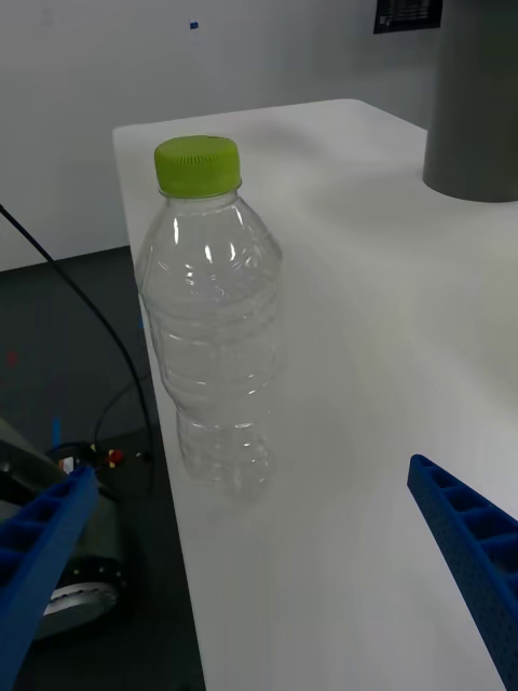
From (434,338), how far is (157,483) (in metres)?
0.694

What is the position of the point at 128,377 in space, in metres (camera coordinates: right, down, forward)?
(-0.399, 0.090, 1.353)

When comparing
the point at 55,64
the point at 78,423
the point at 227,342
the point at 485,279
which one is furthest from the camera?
the point at 55,64

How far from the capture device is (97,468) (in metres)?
0.919

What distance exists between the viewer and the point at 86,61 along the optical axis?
150.4 centimetres

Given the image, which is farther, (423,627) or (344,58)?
(344,58)

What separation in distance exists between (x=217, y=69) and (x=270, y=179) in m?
1.302

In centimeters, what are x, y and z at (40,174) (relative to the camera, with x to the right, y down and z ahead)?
(-85.5, -69.9, 167.9)

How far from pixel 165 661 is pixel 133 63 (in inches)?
71.63

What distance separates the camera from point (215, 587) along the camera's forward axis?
229mm

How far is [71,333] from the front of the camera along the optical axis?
153.9 cm

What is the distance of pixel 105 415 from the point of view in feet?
4.038

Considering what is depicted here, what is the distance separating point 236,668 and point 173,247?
0.644 feet

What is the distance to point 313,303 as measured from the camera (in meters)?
0.423

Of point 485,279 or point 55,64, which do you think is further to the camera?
point 55,64

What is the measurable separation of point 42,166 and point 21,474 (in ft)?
4.877

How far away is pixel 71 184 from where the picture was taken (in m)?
1.745

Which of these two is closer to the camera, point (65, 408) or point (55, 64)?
point (65, 408)

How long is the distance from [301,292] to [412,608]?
29.7 centimetres

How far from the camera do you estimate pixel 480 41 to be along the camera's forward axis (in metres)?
0.472

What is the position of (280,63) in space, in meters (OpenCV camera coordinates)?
(0.105, -1.174, 1.723)

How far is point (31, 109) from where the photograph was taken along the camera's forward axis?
153.8 centimetres

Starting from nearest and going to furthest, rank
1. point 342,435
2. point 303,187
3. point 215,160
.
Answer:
1. point 215,160
2. point 342,435
3. point 303,187
